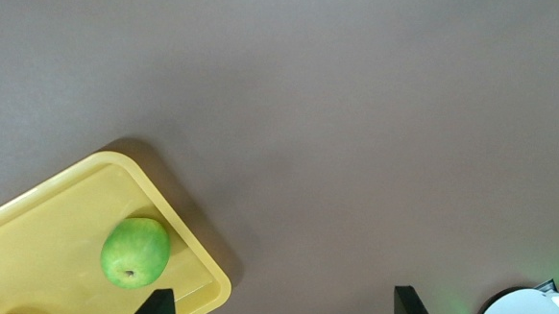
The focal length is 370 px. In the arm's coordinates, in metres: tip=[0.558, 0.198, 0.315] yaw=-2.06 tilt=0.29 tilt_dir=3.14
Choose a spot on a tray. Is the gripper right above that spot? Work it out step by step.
Tray: at (58, 235)
Spot straight below the gripper: (261, 114)
Error right in the picture: about -0.265 m
Error up in the picture: about -0.141 m
Picture right, in the arm's axes = (cos(yaw), sin(yaw)) = (cos(-2.06), sin(-2.06)) = (-0.470, -0.883)
Picture up, in the arm's axes = (-sin(yaw), cos(yaw)) = (0.883, -0.470)
Move = error right * picture right + error up * picture up = -0.265 * (-0.470, -0.883) + (-0.141) * (0.883, -0.470) = (0.000, 0.300) m
Target = tip + move = (0.558, 0.198) + (0.000, 0.300) = (0.558, 0.498) m
Length of the move = sqrt(0.000^2 + 0.300^2) = 0.300 m
Lined up (within 0.02 m)? 0.300 >= 0.02, so no
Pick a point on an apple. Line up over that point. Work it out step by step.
Apple: at (134, 253)
Spot straight below the gripper: (261, 114)
Error right in the picture: about -0.154 m
Error up in the picture: about -0.136 m
Picture right, in the arm's axes = (cos(yaw), sin(yaw)) = (cos(-2.06), sin(-2.06)) = (-0.470, -0.883)
Picture up, in the arm's axes = (-sin(yaw), cos(yaw)) = (0.883, -0.470)
Move = error right * picture right + error up * picture up = -0.154 * (-0.470, -0.883) + (-0.136) * (0.883, -0.470) = (-0.048, 0.200) m
Target = tip + move = (0.558, 0.198) + (-0.048, 0.200) = (0.510, 0.398) m
Length of the move = sqrt((-0.048)^2 + 0.200^2) = 0.206 m
Lined up before moving (within 0.02 m)? 0.206 >= 0.02, so no
